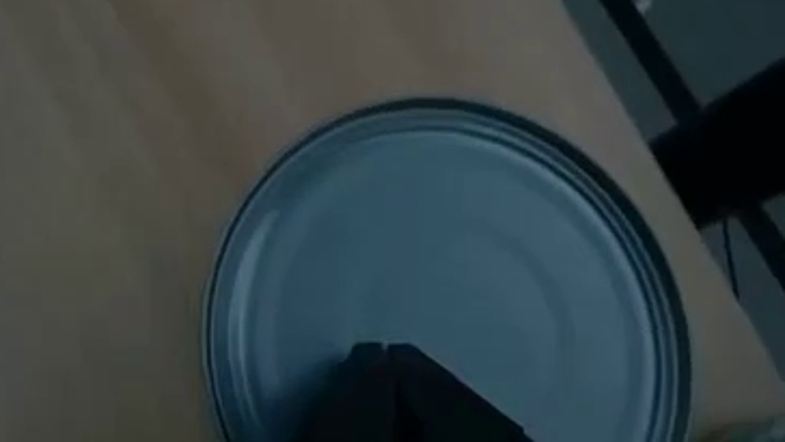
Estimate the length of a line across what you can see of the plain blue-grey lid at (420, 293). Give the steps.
True span: about 9.4 cm
Edge pixels: (215, 277), (681, 315)
Span in the image = sqrt((681 - 215)^2 + (315 - 277)^2) = 468 px
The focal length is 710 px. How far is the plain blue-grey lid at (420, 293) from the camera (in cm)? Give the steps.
Distance = focal length * true span / span in the image = 710 * 9.4 / 468 = 14.3 cm
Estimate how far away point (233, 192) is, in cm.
14.8
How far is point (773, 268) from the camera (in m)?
1.365
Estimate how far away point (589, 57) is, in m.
0.176
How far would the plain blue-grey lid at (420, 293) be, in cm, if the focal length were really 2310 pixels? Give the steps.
Distance = focal length * true span / span in the image = 2310 * 9.4 / 468 = 46.4 cm
